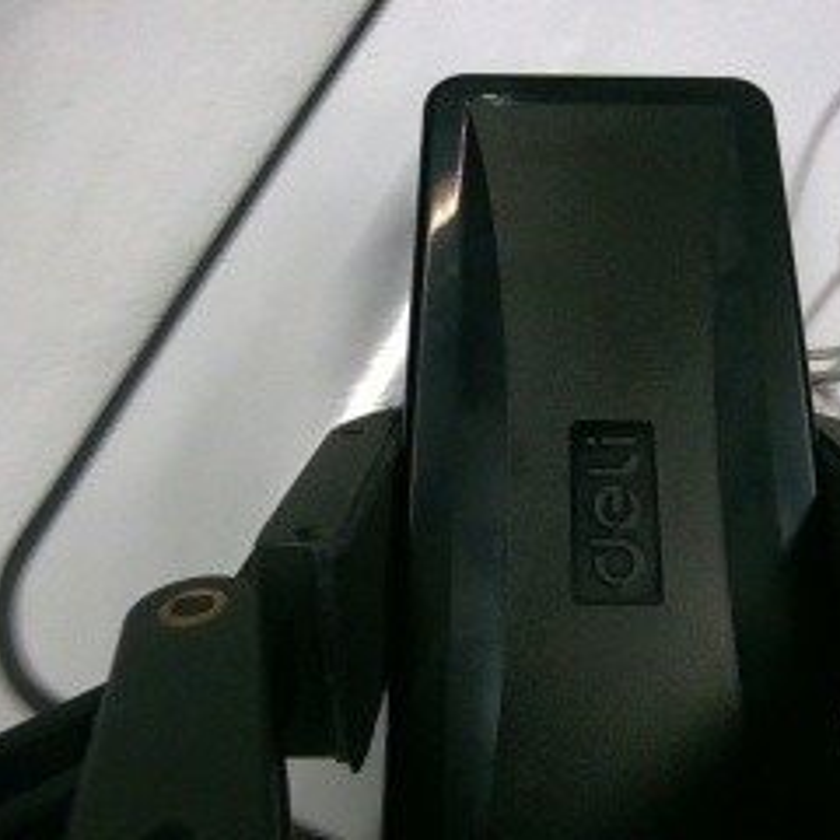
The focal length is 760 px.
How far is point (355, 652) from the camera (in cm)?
7.0
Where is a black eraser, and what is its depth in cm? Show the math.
Pixel: (607, 470)
Opposite edges: (407, 456), (810, 456)
Size in pixels = 810 − 407 = 403 px
True size ≈ 4.3 cm
Distance = focal length × true size / size in pixels = 760 × 4.3 / 403 = 8.1 cm
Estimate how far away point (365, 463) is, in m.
0.079
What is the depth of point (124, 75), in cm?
15.0
